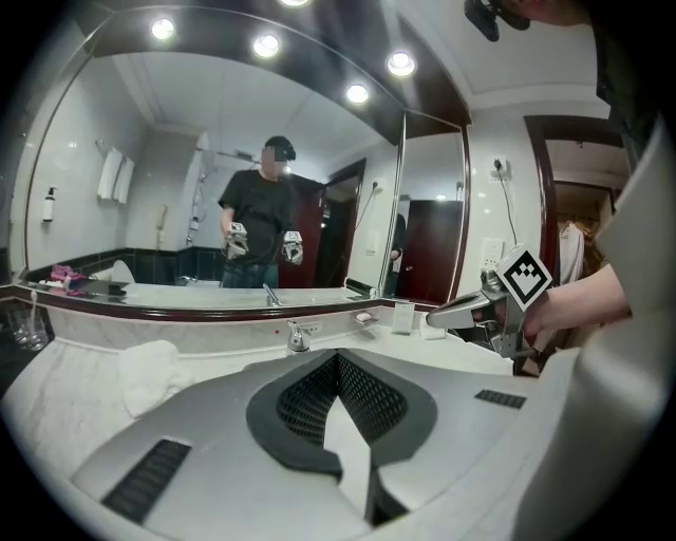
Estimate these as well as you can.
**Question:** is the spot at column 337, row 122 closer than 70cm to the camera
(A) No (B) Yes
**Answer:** (A) No

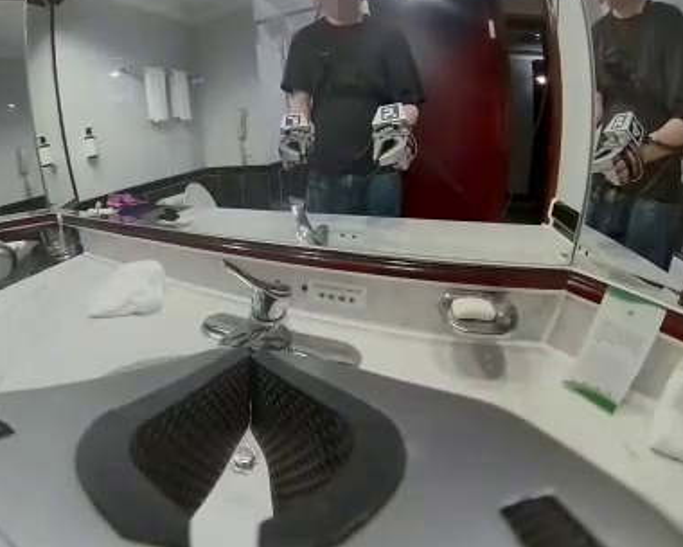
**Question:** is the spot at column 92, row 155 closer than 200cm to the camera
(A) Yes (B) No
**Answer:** (A) Yes

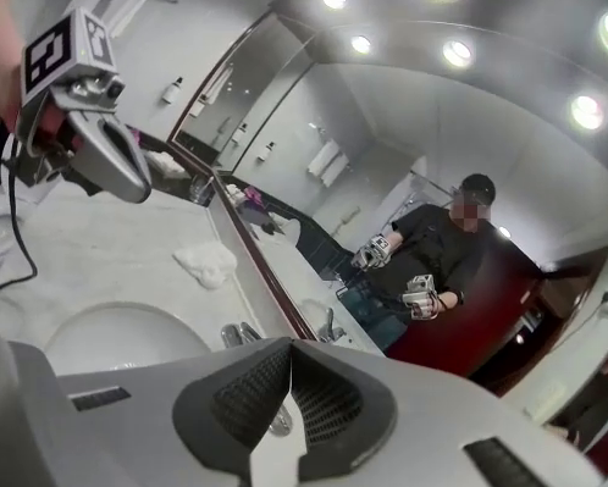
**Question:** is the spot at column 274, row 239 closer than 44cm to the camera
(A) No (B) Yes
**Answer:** (A) No

